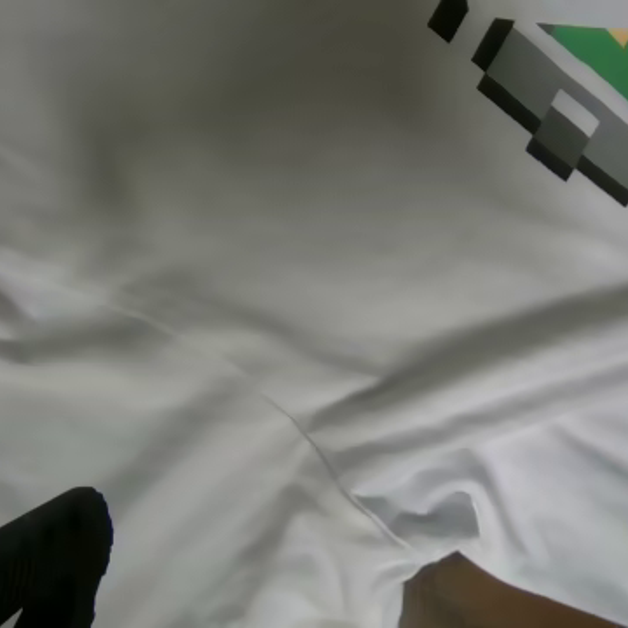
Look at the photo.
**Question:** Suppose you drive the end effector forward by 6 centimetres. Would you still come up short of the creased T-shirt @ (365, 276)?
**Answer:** yes

